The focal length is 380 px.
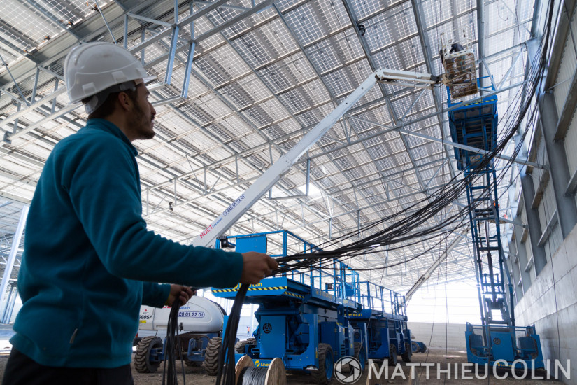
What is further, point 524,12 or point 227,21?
point 524,12

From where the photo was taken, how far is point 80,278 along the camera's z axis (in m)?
1.25

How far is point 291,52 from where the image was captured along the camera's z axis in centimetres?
1180

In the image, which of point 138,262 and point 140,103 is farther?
point 140,103

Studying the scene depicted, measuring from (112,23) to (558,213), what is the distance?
1164 cm

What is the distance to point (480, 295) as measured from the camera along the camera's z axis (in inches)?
484

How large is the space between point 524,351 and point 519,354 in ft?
0.51

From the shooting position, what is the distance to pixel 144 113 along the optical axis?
1.73 meters

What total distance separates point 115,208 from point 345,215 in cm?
2449

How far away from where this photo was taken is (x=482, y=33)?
12.4 metres

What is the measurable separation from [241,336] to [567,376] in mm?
29796

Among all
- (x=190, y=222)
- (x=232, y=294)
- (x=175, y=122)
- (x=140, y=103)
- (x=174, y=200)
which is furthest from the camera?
(x=190, y=222)

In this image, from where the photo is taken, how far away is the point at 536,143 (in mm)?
12016

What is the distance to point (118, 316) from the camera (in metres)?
1.32

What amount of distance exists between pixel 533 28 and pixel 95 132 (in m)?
14.0

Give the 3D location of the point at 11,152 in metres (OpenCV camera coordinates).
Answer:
(-10.92, -1.59, 14.91)

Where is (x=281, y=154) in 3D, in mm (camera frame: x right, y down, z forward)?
(-294, -1603, 15906)

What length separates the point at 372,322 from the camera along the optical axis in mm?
14281

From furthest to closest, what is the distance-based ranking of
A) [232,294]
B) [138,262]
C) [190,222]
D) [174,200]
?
[190,222], [174,200], [232,294], [138,262]

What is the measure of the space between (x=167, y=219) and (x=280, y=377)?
64.9ft

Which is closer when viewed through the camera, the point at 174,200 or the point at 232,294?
the point at 232,294

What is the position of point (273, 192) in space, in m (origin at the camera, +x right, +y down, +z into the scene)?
(-0.84, 0.02, 20.58)

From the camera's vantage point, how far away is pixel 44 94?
11.8 meters
